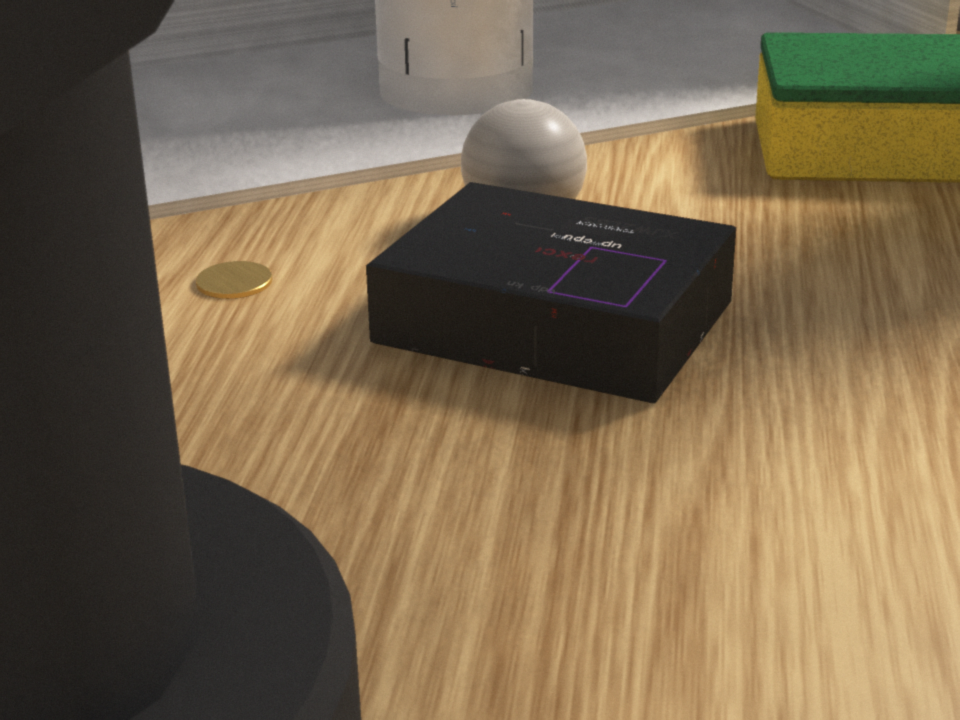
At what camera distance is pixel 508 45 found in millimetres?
614

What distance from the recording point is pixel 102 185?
0.758ft

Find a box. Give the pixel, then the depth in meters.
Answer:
[554, 289], 0.432 meters

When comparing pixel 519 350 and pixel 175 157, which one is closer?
pixel 519 350

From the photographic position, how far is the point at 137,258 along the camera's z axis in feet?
0.804

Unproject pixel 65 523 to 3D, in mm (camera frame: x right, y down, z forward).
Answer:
(-64, 25, 242)

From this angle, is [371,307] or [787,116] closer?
[371,307]

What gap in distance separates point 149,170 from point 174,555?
0.325m

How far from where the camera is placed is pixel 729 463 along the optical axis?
0.401m

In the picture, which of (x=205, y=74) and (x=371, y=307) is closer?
(x=371, y=307)

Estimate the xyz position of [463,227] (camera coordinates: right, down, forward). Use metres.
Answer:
(-0.005, -0.040, 0.470)

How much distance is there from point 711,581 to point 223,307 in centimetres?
19.5

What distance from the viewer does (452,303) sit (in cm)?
44.2

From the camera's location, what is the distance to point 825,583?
0.356 metres

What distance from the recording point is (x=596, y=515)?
0.381 m

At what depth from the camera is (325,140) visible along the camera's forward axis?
1.957 ft

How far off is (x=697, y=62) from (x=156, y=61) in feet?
0.770

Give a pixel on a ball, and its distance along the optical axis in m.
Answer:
[525,150], 0.507 m

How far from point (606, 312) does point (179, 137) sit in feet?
0.807
